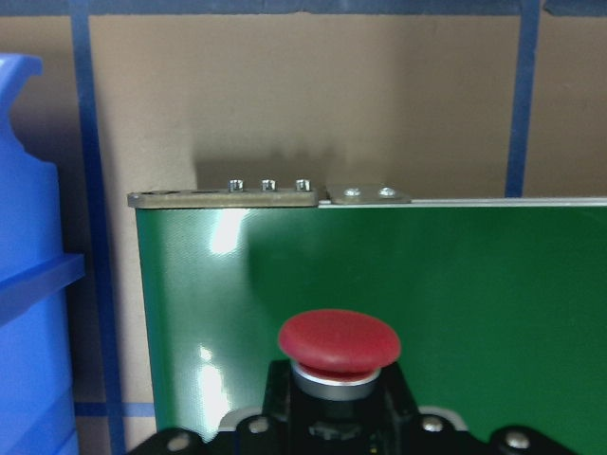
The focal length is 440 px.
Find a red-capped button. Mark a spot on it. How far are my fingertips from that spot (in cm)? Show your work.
Where the fingertips would meet: at (340, 386), depth ~ 16.0 cm
Red-capped button: at (342, 341), depth ~ 14.3 cm
Ahead = object depth - fingertip depth = 14.3 - 16.0 = -1.7 cm
Right of the fingertips ~ 0.0 cm
Down from the fingertips ~ -2.1 cm
Straight-line distance = sqrt(ahead**2 + right**2 + down**2) = sqrt((-1.7)**2 + 0.0**2 + (-2.1)**2) = 2.7 cm
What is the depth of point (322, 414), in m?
0.133
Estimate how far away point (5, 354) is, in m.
0.205
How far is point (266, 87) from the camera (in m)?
0.241
